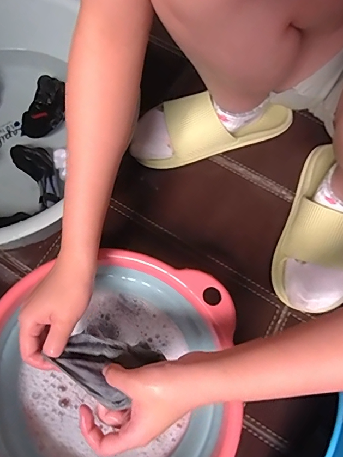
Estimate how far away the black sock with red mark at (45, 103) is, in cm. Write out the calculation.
Endpoints: (58, 79), (31, 138)
Physical size ≈ 9.7 cm
Size in the image = √((58 − 31)² + (138 − 79)²) = 65 px
Focal length ≈ 380 px
Distance = focal length × physical size / size in the image = 380 × 9.7 / 65 = 56.7 cm
